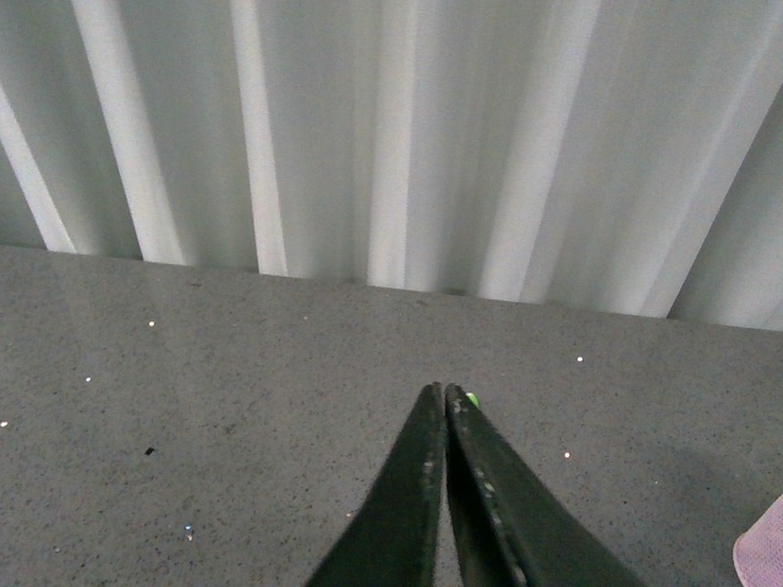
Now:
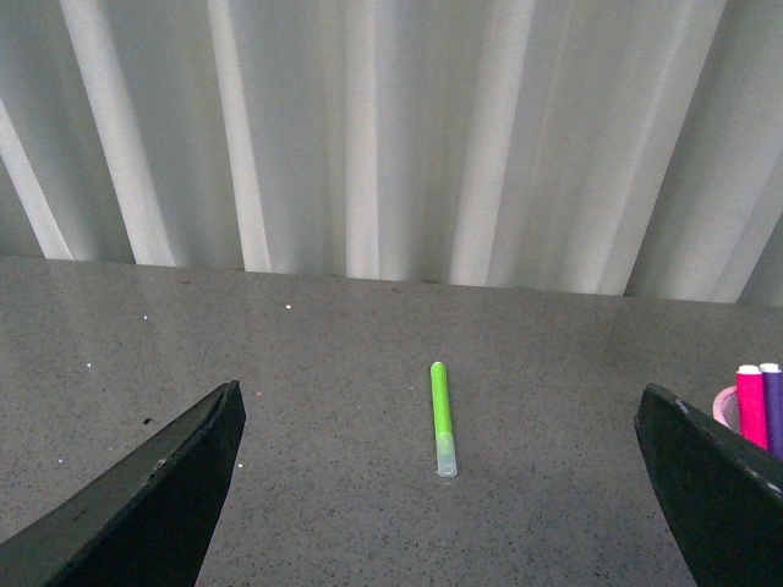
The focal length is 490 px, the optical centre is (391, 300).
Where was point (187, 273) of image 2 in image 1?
[197, 274]
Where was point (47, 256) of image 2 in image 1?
[49, 248]
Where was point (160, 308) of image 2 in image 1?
[168, 314]
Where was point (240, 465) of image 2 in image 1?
[250, 510]
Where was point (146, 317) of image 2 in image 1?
[152, 324]
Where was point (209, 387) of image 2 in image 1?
[218, 412]
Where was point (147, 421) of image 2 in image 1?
[149, 451]
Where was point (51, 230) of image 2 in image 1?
[54, 222]
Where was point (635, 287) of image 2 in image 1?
[680, 309]
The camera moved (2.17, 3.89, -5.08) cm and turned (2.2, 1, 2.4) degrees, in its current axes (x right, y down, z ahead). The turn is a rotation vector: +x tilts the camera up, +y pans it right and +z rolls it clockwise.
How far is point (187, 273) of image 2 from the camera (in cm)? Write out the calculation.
Same point in image 1: (197, 274)
Lens distortion: small
Corrected for the turn = (197, 274) rotated by (-2.2, -1, -2.4) degrees = (187, 301)
Disparity in y = 301 − 273 = 28 px
Pixels from centre = 301 − 300 = 1 px
Depth = (focal length × move down − pixels from centre × move ahead) / disparity = (490 × 3.89 − 1 × (-5.08)) / 28 = (1906.1 − (-5.08)) / 28 = 1911.18 / 28 = 68.3 cm
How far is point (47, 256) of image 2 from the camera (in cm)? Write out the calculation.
Same point in image 1: (49, 248)
Lens distortion: small
Corrected for the turn = (49, 248) rotated by (-2.2, -1, -2.4) degrees = (36, 281)
Disparity in y = 281 − 256 = 25 px
Pixels from centre = 281 − 300 = -19 px
Depth = (focal length × move down − pixels from centre × move ahead) / disparity = (490 × 3.89 − (-19) × (-5.08)) / 25 = (1906.1 − 96.52) / 25 = 1809.58 / 25 = 72.4 cm
